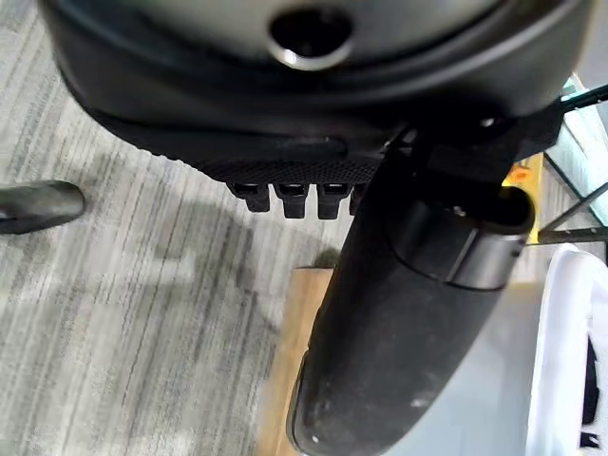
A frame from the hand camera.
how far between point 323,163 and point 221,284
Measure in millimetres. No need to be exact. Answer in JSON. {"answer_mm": 485}
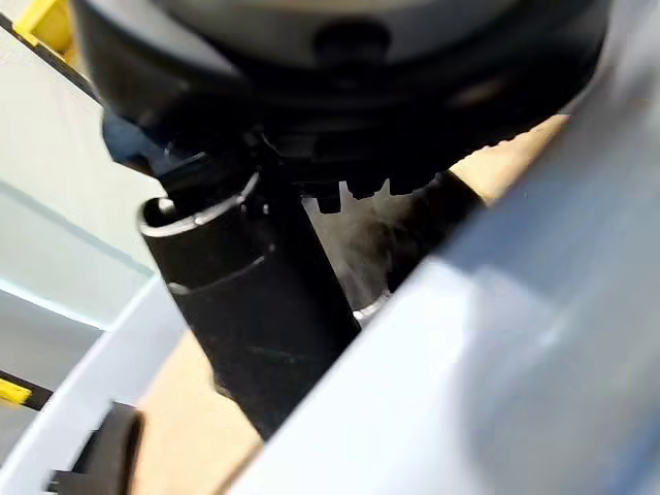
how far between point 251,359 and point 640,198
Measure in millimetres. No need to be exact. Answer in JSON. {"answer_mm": 90}
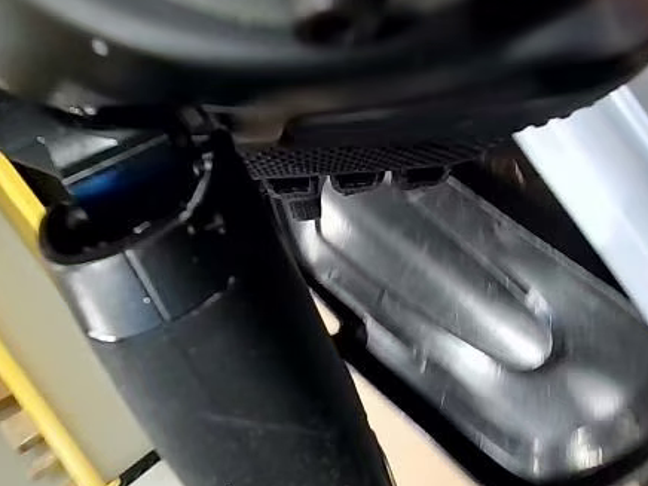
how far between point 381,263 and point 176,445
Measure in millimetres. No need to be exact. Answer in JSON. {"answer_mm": 238}
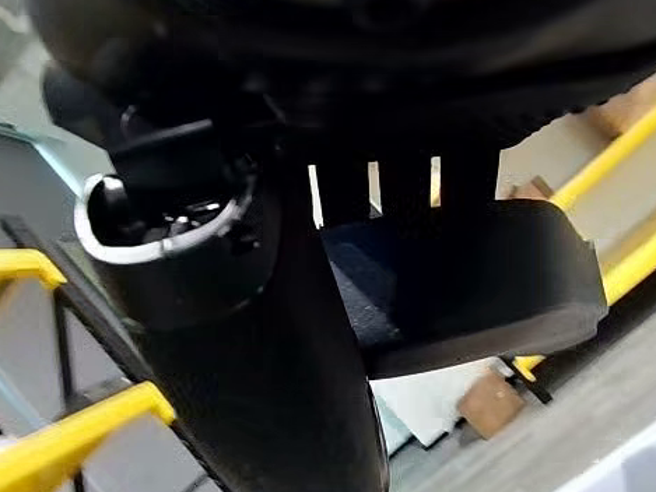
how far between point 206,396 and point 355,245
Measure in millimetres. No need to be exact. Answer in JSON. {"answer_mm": 48}
